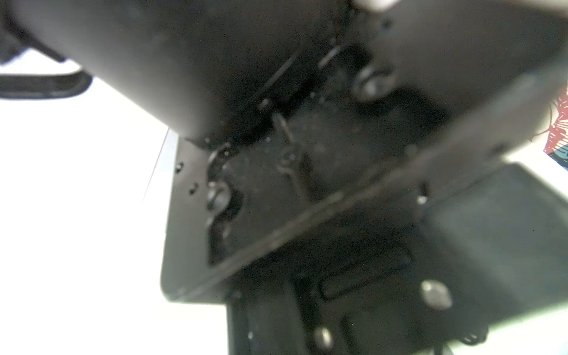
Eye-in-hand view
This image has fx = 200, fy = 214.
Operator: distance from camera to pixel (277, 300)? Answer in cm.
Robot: 4.8
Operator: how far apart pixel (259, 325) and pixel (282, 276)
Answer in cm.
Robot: 1.2
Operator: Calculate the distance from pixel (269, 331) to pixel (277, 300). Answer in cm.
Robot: 0.7
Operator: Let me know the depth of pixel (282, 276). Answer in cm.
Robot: 5.0
